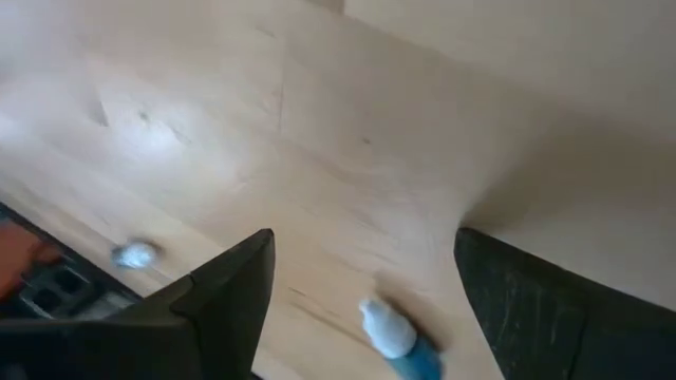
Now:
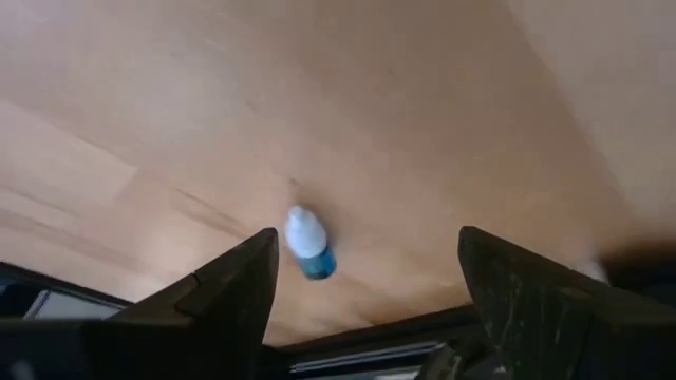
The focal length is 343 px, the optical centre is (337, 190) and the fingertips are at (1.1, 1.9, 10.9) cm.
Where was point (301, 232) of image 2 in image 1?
[375, 325]
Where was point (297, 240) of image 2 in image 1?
[375, 335]
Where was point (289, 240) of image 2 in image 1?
[370, 335]
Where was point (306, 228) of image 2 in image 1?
[380, 319]
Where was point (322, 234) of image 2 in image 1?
[406, 330]
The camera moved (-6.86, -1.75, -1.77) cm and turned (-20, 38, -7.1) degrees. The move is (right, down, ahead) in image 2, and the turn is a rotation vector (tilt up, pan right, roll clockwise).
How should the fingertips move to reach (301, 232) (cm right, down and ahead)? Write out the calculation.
Same point in image 1: (375, 325)
Lens distortion: small
With the camera's turn undone = (375, 325) rotated by (20, -38, 7.1) degrees = (118, 195)
Disparity in x = 118 - 301 = -183 px
Pixels from centre = 118 - 337 = -219 px
Depth = (focal length * move right - pixels from centre * move ahead) / disparity = (343 * (-6.86) - (-219) * (-1.77)) / (-183) = (-2352.98 - 387.63) / (-183) = -2740.61 / (-183) = 15.0 cm
Right of the camera = (x - centre x) * depth / focal length = (301 - 337) * 15.0 / 343 = -1.6 cm
Down from the camera = (y - centre y) * depth / focal length = (232 - 190) * 15.0 / 343 = 1.8 cm
Offset = (right, down, depth) - fingertips = (-1.6, 1.8, 15.0) - (1.1, 1.9, 10.9) = (-2.7, -0.1, 4.1) cm
Between the fingers? no
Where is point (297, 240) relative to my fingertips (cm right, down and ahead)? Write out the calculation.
Same point in image 1: (375, 335)
Lens distortion: small
With the camera's turn undone = (375, 335) rotated by (20, -38, 7.1) degrees = (117, 205)
Disparity in x = 117 - 297 = -180 px
Pixels from centre = 117 - 337 = -220 px
Depth = (focal length * move right - pixels from centre * move ahead) / disparity = (343 * (-6.86) - (-220) * (-1.77)) / (-180) = (-2352.98 - 389.4) / (-180) = -2742.38 / (-180) = 15.2 cm
Right of the camera = (x - centre x) * depth / focal length = (297 - 337) * 15.2 / 343 = -1.8 cm
Down from the camera = (y - centre y) * depth / focal length = (240 - 190) * 15.2 / 343 = 2.2 cm
Offset = (right, down, depth) - fingertips = (-1.8, 2.2, 15.2) - (1.1, 1.9, 10.9) = (-2.9, 0.3, 4.3) cm
Between the fingers? no
